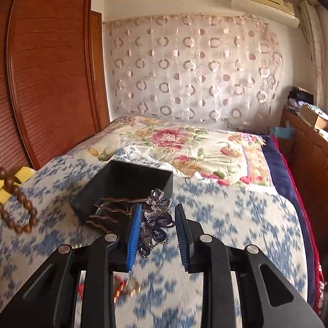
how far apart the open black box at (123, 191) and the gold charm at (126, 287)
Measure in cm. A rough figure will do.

19 centimetres.

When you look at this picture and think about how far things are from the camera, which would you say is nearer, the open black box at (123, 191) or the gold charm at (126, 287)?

The gold charm.

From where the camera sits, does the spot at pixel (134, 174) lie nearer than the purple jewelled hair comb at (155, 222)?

No.

